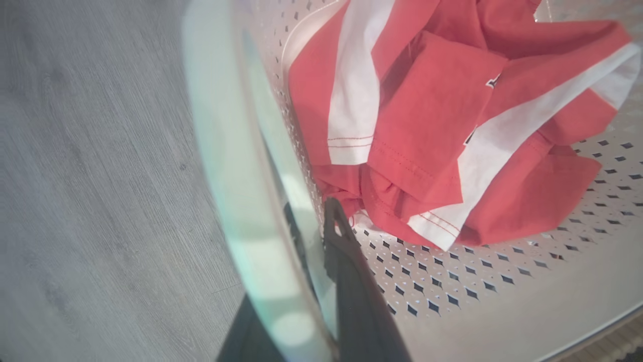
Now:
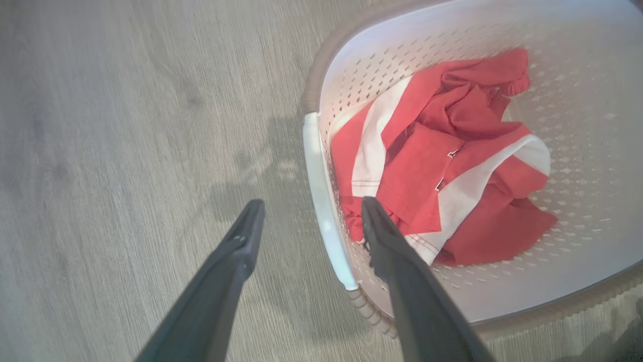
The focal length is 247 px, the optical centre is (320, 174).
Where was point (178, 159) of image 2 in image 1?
[153, 50]
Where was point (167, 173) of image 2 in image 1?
[146, 63]
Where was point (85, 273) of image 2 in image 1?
[96, 157]
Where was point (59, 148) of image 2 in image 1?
[51, 55]
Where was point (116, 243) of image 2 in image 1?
[117, 128]
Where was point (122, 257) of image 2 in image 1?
[124, 138]
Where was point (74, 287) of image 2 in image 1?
[90, 169]
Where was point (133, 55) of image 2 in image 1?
out of view
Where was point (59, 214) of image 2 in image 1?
[64, 112]
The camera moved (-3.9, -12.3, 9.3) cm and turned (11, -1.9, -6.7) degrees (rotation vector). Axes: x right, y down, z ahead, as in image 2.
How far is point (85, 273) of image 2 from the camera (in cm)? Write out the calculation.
In image 1: (96, 157)
Lens distortion: too large to triangulate
Depth: about 30.8 cm
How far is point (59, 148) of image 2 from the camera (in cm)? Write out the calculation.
In image 1: (51, 55)
Lens distortion: too large to triangulate
Depth: about 30.8 cm
